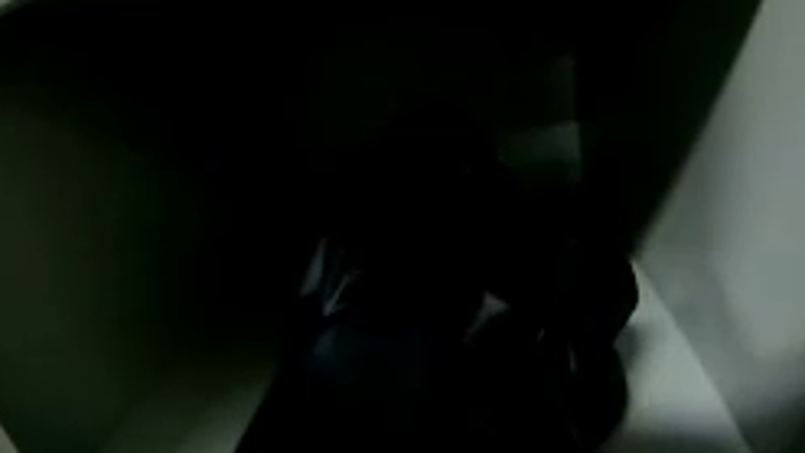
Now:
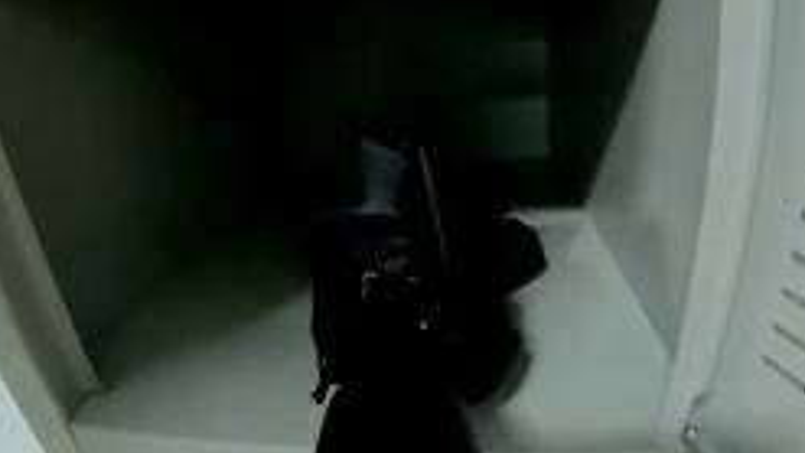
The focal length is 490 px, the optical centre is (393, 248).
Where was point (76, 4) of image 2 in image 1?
[15, 77]
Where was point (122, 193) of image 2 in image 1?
[89, 292]
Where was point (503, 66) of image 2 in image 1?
[525, 98]
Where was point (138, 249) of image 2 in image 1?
[115, 353]
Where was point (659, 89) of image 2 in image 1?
[746, 145]
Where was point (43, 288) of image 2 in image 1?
out of view
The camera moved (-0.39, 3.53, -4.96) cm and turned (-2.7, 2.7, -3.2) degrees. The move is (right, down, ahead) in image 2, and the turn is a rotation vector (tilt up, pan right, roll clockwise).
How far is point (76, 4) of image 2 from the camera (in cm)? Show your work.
Same point in image 1: (15, 77)
Lens distortion: too large to triangulate
Depth ≈ 21.9 cm
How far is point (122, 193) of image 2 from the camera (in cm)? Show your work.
Same point in image 1: (89, 292)
Lens distortion: too large to triangulate
Depth ≈ 26.5 cm
